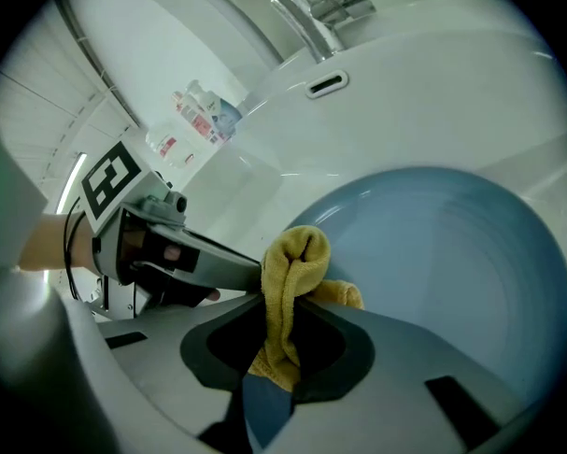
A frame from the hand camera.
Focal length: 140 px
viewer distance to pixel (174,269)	8.1 centimeters
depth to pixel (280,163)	25.1 centimeters
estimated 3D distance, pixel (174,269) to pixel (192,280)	1.6 centimeters
